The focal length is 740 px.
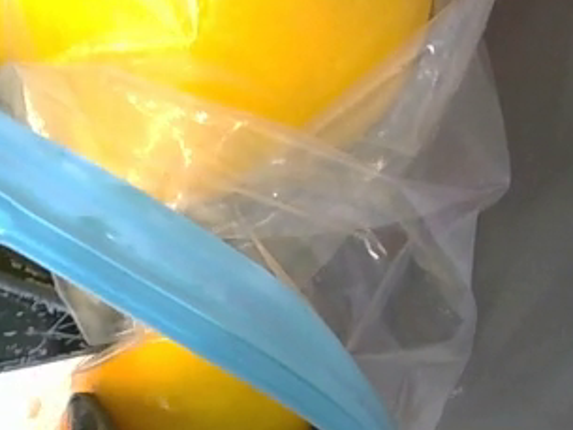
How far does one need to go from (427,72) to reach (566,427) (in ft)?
0.273

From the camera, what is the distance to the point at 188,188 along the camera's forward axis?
10.3cm

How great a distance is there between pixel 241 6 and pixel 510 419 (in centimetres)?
10.4

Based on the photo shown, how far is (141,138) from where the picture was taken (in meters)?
0.102

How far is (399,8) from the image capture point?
4.19 inches

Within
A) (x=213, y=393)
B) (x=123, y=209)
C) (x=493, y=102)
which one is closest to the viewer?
(x=123, y=209)

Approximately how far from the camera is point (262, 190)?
0.105 m

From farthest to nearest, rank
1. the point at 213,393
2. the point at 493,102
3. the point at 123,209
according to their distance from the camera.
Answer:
1. the point at 493,102
2. the point at 213,393
3. the point at 123,209

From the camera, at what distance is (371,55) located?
106 mm

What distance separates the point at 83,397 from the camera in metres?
0.125

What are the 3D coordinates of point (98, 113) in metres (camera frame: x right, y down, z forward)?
(-0.025, -0.014, 0.101)

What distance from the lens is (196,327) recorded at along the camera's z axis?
87 millimetres

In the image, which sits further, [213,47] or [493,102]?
[493,102]

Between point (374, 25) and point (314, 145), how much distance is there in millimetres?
18

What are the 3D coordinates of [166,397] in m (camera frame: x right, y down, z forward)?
(-0.019, 0.029, 0.116)

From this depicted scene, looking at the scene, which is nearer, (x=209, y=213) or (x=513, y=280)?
(x=209, y=213)

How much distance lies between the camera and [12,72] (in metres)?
0.101

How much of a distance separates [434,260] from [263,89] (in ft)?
0.204

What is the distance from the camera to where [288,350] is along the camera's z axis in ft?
0.305

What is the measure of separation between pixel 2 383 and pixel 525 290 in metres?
0.105

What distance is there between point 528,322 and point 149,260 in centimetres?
9.0

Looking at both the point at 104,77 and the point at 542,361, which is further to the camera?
the point at 542,361

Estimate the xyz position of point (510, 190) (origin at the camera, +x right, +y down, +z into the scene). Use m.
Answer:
(0.043, -0.004, 0.145)
